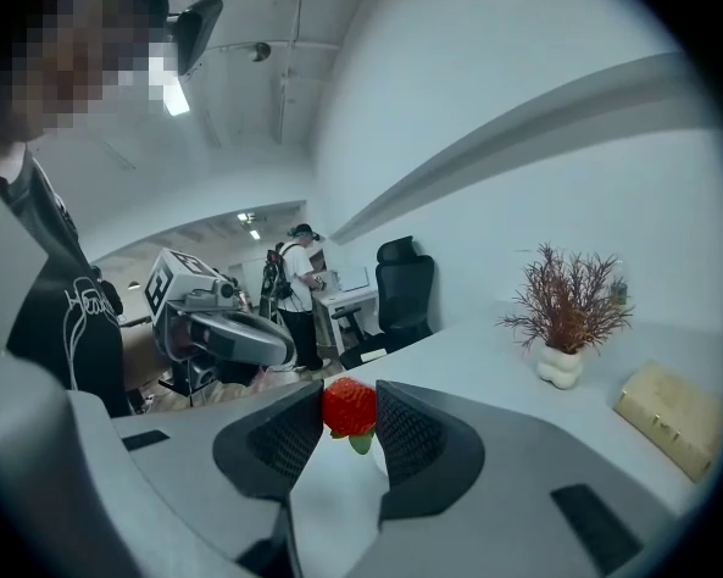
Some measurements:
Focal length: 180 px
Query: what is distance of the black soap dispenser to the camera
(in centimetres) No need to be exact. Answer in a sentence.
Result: I don't see a black soap dispenser.
Query: Distance of the strawberry from the lens (centimetres)? No need to be exact. Answer in a sentence.
Result: Measured from the camera, the strawberry is 9 cm away.
